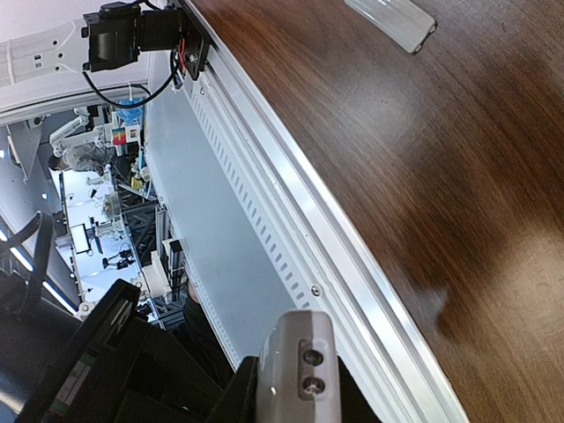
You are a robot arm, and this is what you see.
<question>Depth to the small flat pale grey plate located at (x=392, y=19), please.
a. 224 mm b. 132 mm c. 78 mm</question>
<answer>b</answer>
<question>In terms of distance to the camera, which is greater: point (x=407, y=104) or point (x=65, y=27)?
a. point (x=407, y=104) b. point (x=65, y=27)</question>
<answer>b</answer>
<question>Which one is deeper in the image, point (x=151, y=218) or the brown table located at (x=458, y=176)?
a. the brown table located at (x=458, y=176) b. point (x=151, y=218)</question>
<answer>b</answer>
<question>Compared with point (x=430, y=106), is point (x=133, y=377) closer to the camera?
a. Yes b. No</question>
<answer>a</answer>
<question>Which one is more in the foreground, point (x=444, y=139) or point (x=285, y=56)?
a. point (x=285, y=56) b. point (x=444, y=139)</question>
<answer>b</answer>
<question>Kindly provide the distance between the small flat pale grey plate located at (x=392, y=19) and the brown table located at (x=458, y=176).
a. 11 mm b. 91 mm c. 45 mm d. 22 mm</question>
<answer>b</answer>
